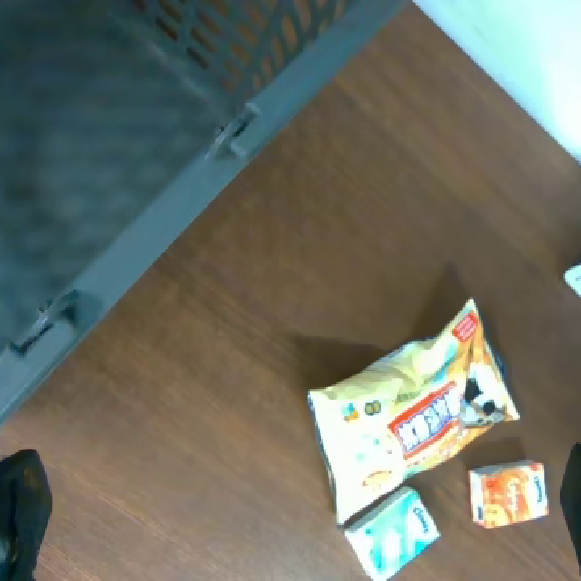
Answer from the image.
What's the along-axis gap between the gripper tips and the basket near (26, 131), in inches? About 14.4 inches.
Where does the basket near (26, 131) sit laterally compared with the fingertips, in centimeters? Left 23.2 centimeters.
